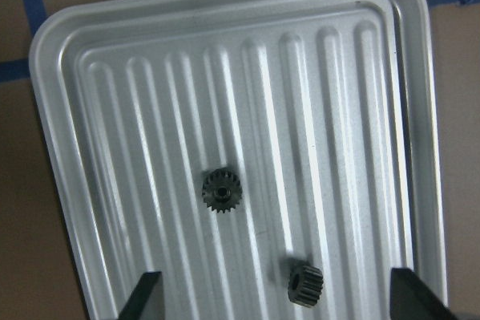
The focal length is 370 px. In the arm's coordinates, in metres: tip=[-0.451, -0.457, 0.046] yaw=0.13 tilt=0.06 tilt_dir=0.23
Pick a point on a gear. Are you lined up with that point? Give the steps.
Gear: at (221, 185)
Spot straight below the gripper: (262, 235)
Offset right in the image ≈ -0.022 m
Offset up in the image ≈ 0.033 m
Image right, in the arm's axes = (cos(yaw), sin(yaw)) = (cos(0.13), sin(0.13)) = (0.992, 0.130)
Image up, in the arm's axes = (-sin(yaw), cos(yaw)) = (-0.130, 0.992)
Move = offset right · image right + offset up · image up = -0.022 · (0.992, 0.130) + 0.033 · (-0.130, 0.992) = (-0.026, 0.030) m
Goal = tip + move = (-0.451, -0.457) + (-0.026, 0.030) = (-0.477, -0.427) m
Distance to move = √((-0.026)² + 0.030²) = 0.040 m
Lined up (within 0.02 m)? 0.040 ≥ 0.02, so no
